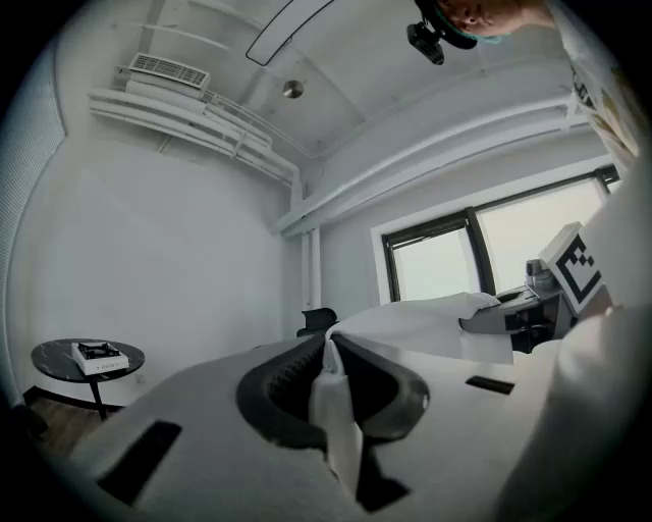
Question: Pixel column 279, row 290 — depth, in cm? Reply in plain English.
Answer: Along the camera's viewing axis, pixel column 279, row 290 is 192.9 centimeters out.

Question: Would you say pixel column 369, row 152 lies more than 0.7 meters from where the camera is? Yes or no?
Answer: yes

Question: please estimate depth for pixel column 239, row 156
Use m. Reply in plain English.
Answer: Looking through the camera, pixel column 239, row 156 is about 1.530 meters away.

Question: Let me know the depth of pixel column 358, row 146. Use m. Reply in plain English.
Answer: Pixel column 358, row 146 sits 1.772 meters from the camera.

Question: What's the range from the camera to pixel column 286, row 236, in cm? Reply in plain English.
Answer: The range from the camera to pixel column 286, row 236 is 208.9 centimeters.

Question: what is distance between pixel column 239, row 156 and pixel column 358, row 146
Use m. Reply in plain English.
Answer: The real-world distance between pixel column 239, row 156 and pixel column 358, row 146 is approximately 1.525 meters.

